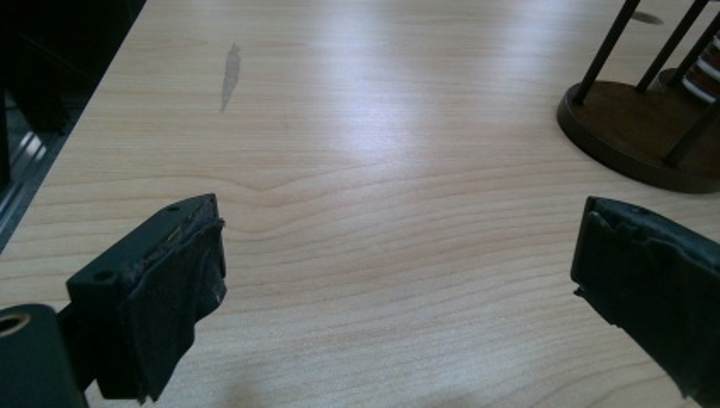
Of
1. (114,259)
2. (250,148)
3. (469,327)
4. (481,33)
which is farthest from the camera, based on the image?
(481,33)

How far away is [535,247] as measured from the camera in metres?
0.163

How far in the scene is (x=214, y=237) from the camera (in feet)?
0.276

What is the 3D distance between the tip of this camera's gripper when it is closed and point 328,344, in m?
0.050

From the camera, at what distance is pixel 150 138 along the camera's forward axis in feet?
0.615

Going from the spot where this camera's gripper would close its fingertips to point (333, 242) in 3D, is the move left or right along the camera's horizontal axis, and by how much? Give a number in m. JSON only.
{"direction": "left", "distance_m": 0.021}

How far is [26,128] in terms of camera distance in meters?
1.132

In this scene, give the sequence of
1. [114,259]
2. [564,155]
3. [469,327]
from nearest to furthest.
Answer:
[114,259] < [469,327] < [564,155]

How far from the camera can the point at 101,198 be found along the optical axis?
0.156 metres

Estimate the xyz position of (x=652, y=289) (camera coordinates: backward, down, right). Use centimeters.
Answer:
(-7.2, 1.7, 5.8)

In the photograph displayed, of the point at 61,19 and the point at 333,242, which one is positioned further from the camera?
the point at 61,19

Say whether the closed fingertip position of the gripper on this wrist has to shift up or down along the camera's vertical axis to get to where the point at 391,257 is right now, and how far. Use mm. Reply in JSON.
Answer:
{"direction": "down", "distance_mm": 20}

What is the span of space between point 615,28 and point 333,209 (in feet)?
0.624

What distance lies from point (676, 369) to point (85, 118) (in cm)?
25.2

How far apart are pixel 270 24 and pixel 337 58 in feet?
0.258

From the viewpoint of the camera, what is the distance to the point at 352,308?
0.436ft

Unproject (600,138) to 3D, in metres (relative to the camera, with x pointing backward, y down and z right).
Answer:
(-0.211, -0.038, 0.139)

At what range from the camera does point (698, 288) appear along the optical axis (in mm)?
64

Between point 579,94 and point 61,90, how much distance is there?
1.319 metres

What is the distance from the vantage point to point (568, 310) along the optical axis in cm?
14.2

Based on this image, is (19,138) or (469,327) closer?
(469,327)

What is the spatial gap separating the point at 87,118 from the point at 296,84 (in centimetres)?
11.8

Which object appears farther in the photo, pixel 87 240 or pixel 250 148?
pixel 250 148

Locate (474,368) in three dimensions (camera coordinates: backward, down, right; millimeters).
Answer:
(-122, 54, 38)

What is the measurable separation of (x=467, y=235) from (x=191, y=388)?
0.119m

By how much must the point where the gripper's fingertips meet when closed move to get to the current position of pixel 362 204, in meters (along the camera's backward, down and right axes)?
(-0.058, -0.002, -0.009)

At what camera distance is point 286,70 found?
253 millimetres
